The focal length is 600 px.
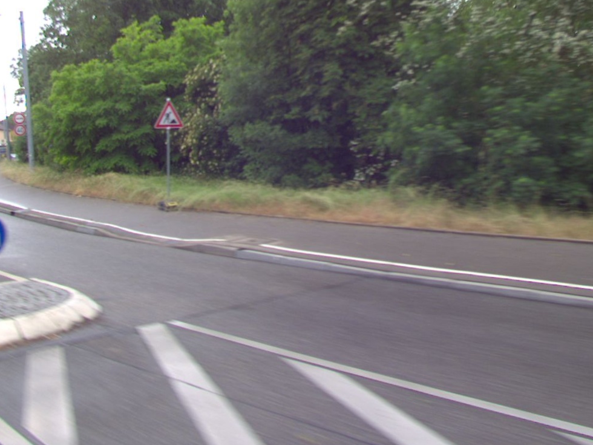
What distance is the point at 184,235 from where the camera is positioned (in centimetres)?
1297

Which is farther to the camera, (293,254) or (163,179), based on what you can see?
(163,179)

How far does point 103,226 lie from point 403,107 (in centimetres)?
779

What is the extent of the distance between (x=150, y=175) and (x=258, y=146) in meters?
7.88

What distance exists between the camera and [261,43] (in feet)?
68.0

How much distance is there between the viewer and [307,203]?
1405 cm

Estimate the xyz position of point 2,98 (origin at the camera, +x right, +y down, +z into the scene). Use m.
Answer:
(-30.78, -12.50, 60.83)

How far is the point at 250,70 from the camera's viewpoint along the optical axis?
1919 centimetres

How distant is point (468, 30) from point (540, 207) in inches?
162

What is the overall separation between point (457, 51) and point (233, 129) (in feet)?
35.9

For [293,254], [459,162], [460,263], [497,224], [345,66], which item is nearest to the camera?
[460,263]

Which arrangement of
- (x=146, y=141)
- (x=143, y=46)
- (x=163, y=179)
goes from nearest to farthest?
(x=163, y=179) → (x=146, y=141) → (x=143, y=46)

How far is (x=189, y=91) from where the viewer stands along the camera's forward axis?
23.9 m

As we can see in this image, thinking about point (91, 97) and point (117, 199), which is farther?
point (91, 97)

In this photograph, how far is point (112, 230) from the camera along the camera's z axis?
14.0 meters

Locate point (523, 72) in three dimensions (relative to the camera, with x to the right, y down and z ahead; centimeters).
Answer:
(533, -344, 1425)

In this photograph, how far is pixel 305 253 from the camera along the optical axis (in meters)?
10.0

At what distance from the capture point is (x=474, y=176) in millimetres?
13619

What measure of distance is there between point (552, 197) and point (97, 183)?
15397mm

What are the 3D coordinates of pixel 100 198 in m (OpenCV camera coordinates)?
(-6.92, -0.82, 20.97)

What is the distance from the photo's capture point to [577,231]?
10.3 m

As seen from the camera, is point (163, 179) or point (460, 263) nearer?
point (460, 263)

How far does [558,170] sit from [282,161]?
883 cm
